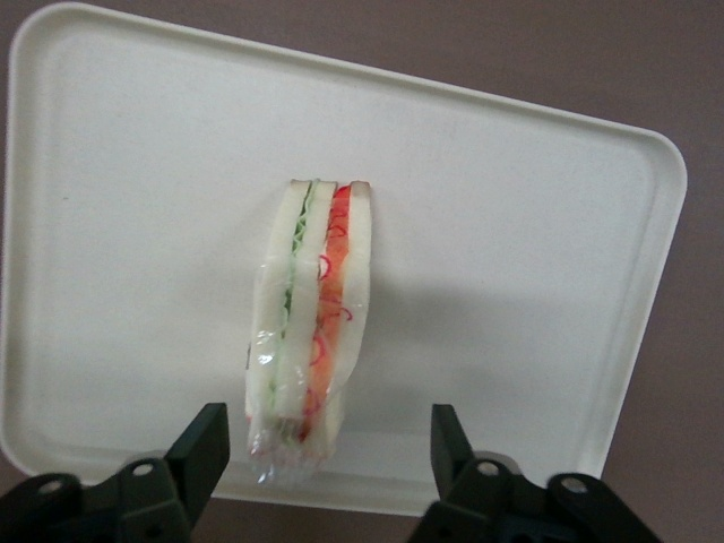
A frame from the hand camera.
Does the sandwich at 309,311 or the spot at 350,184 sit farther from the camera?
the spot at 350,184
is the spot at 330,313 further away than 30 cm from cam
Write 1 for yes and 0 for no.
0
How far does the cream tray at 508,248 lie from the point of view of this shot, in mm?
~267 mm
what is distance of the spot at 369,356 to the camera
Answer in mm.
~271 mm
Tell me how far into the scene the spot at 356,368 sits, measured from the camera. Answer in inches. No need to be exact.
~11 in
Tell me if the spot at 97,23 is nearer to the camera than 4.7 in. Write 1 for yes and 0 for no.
0
